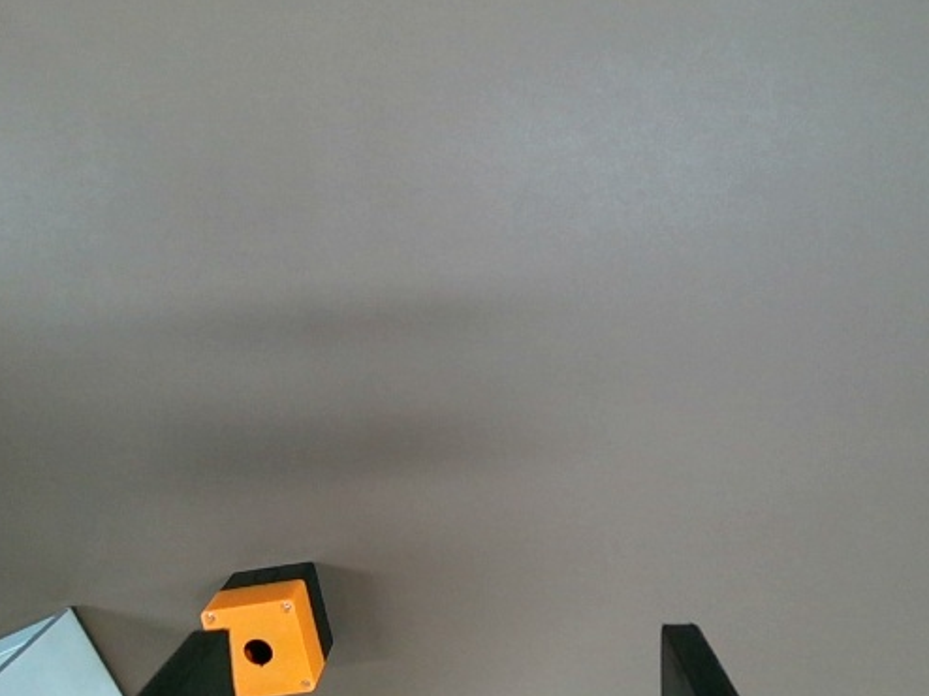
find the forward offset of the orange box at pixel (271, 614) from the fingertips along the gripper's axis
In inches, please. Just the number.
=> 14.2
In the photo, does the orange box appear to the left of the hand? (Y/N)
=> Y
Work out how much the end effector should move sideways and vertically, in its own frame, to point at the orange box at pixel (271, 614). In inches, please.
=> left 6.0; down 6.4
